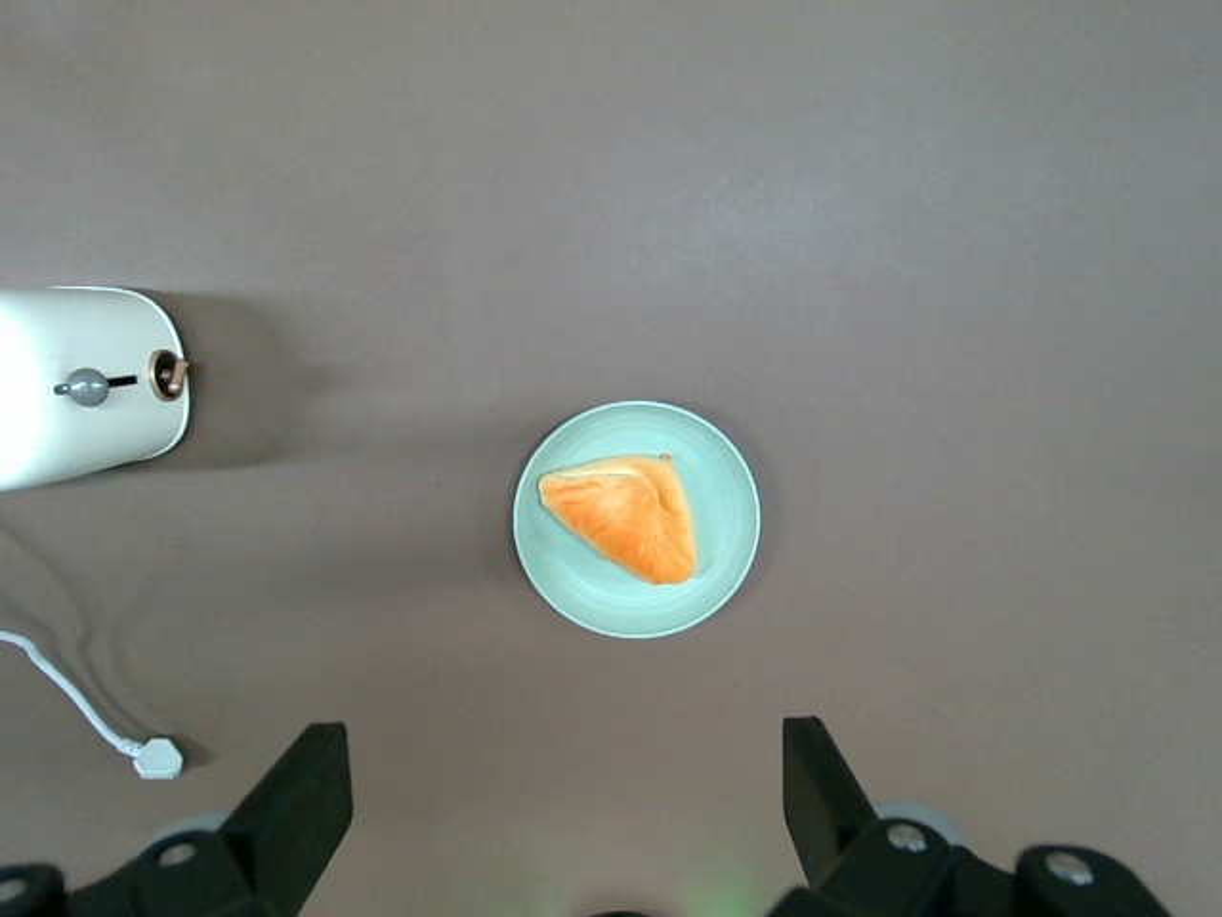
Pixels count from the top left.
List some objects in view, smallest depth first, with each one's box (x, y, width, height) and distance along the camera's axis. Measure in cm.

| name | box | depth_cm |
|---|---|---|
| white toaster | [0, 287, 189, 204] | 45.8 |
| light green plate | [514, 401, 246, 237] | 61.5 |
| white power plug | [134, 737, 49, 42] | 64.1 |

